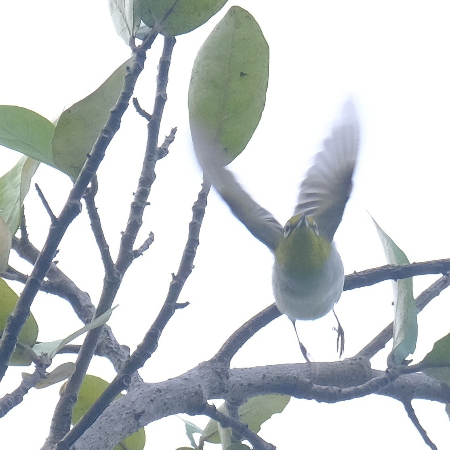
Could you tell me the width of the green leaf near (228, 86)? Tell me briefly. Best guess: 4.0 cm.
From the image, estimate how long the tree branch near (122, 261) really is. Tell me briefly. 21.0 cm or so.
Compute the real length of the green leaf near (228, 86). Tell me briefly. close to 8.0 cm
Not the pixel distance, the real one: how far is the tree branch near (122, 261) from the green leaf near (228, 86)? Tell me briefly. roughly 11.3 cm
